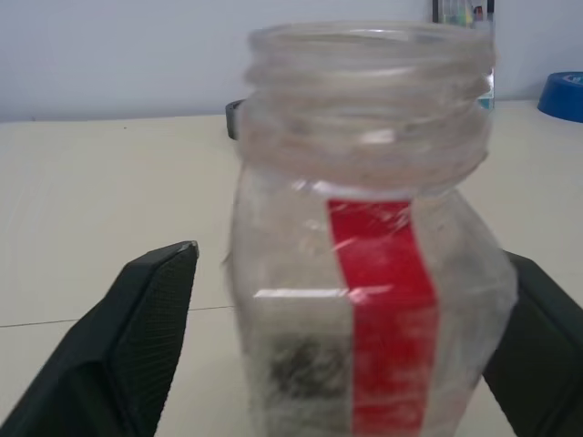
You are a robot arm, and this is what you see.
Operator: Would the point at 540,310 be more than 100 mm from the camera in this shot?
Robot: No.
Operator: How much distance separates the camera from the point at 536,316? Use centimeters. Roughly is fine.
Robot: About 7 cm.
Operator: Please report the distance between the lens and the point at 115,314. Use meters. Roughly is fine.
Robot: About 0.06 m.
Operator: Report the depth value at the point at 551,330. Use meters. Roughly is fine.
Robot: About 0.06 m.
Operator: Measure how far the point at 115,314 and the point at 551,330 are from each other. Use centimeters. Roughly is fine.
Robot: About 8 cm.
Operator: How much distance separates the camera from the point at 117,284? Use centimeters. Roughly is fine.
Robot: About 7 cm.
